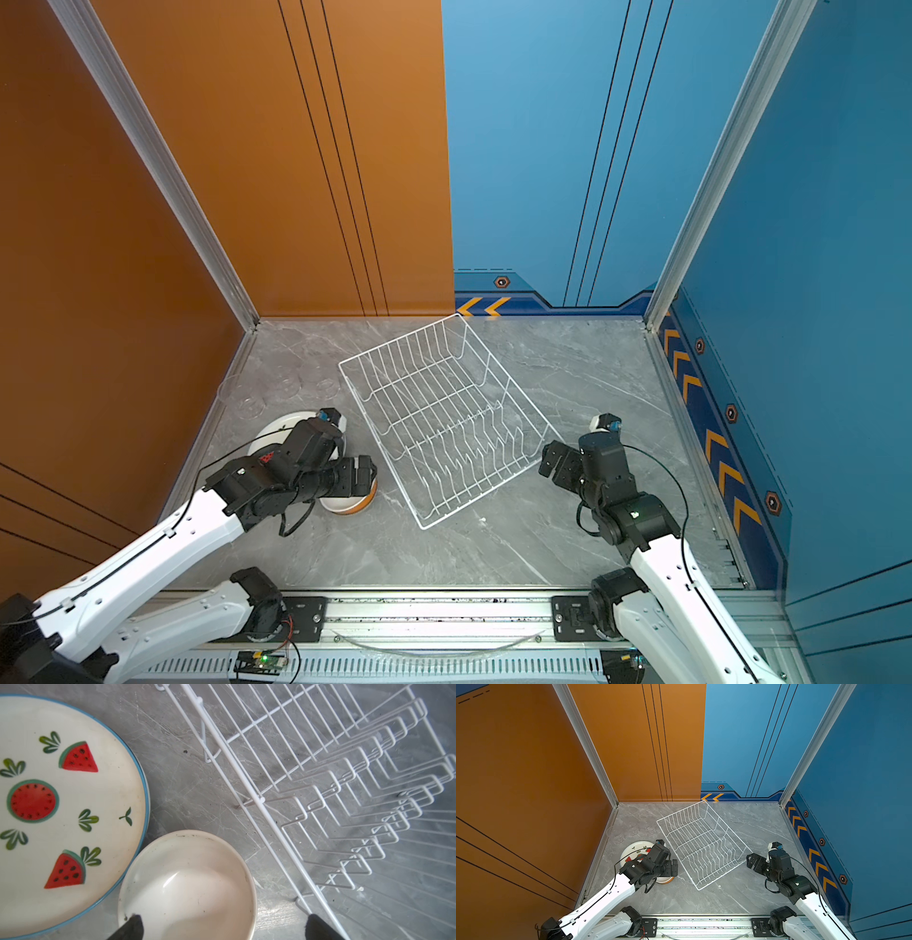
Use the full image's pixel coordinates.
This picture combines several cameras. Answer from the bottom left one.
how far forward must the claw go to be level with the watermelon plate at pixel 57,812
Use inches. Approx. 3.8 inches.
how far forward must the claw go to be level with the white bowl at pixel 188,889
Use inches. Approx. 3.1 inches.
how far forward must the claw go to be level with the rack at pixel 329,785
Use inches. Approx. 8.3 inches.
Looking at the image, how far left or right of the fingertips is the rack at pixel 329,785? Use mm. Right: 173 millimeters.
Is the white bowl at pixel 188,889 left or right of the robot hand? Left.
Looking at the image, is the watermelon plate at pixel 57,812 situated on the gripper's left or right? Left.
